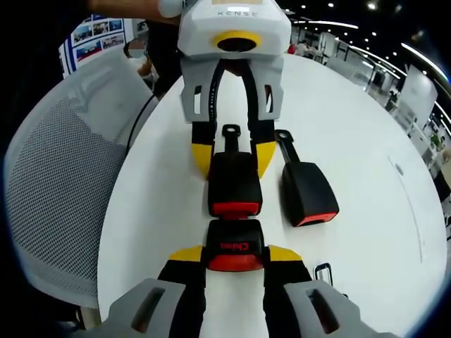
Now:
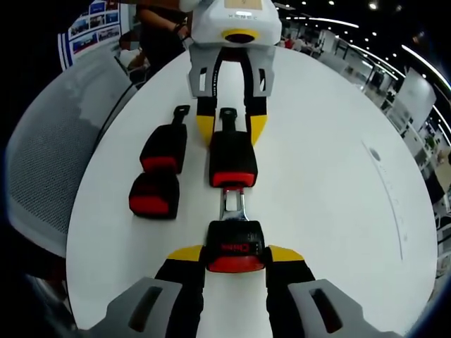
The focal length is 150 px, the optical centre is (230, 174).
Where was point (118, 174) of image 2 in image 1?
[164, 213]
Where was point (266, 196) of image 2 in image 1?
[334, 227]
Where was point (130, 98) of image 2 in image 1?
[152, 110]
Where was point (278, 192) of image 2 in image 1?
[342, 222]
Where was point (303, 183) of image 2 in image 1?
[357, 209]
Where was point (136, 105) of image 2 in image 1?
[163, 119]
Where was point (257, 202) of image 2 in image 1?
[329, 234]
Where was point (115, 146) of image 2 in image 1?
[149, 174]
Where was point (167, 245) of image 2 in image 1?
[252, 294]
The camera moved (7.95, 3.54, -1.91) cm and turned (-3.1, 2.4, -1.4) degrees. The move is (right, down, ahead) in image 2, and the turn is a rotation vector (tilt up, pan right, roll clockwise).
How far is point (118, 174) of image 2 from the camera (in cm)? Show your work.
Same point in image 1: (164, 213)
Lens distortion: too large to triangulate
Depth by eye ≈ 17.5 cm
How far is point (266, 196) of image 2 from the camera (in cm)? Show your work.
Same point in image 1: (334, 227)
Lens distortion: too large to triangulate
Depth by eye ≈ 17.2 cm
